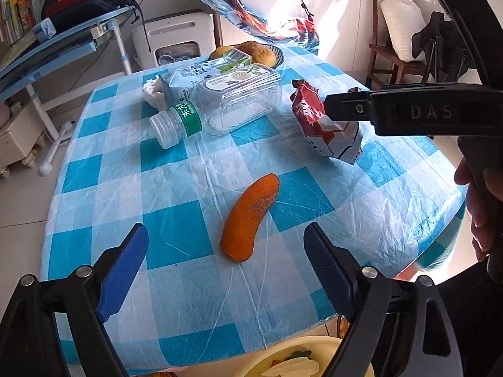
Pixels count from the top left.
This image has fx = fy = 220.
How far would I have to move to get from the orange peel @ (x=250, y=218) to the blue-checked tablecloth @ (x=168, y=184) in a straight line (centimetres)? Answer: 9.3 cm
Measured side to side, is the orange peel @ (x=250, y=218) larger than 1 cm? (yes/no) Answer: yes
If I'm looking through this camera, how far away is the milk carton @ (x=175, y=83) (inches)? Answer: 10.0 in
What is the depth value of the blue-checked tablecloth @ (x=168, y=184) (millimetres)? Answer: 216 mm
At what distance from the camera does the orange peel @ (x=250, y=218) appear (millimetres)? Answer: 165 mm
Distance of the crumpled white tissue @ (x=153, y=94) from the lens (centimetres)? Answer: 30.2 cm
